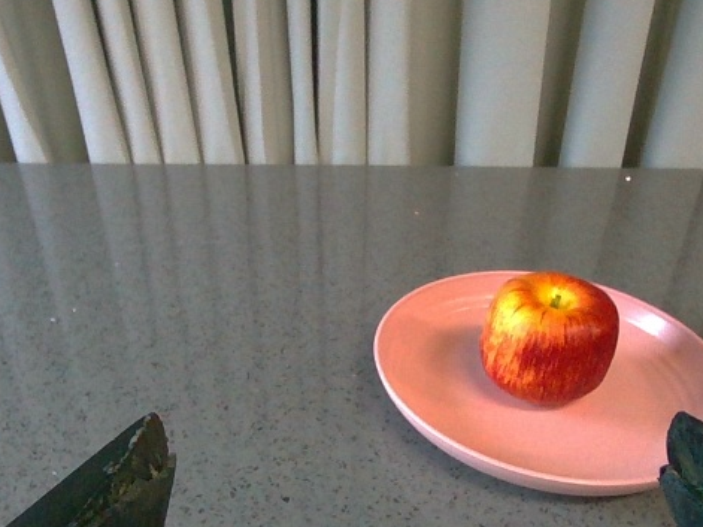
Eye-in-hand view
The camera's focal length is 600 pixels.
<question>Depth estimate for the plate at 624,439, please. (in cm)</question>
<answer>30.0</answer>
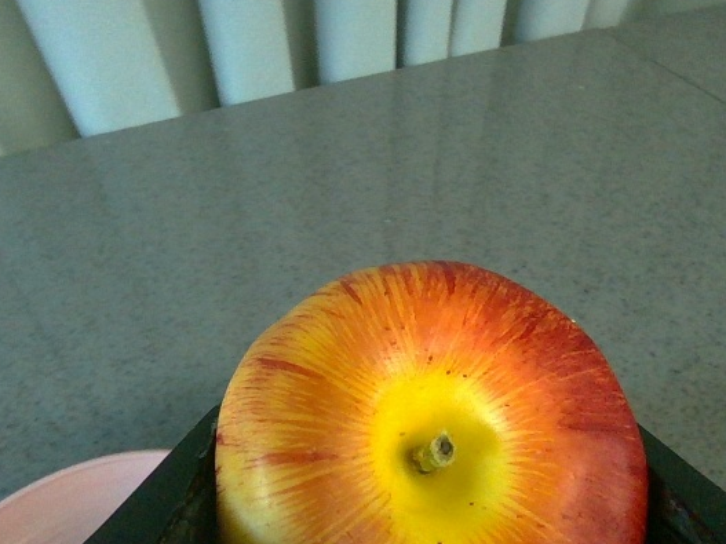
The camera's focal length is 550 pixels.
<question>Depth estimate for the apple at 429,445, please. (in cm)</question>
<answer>7.4</answer>
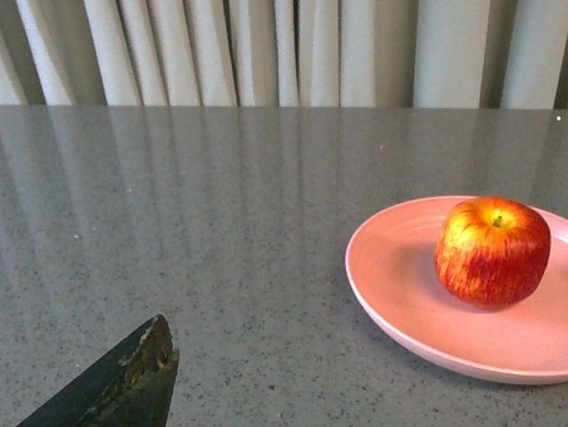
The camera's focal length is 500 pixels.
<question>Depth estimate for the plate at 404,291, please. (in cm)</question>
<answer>33.9</answer>
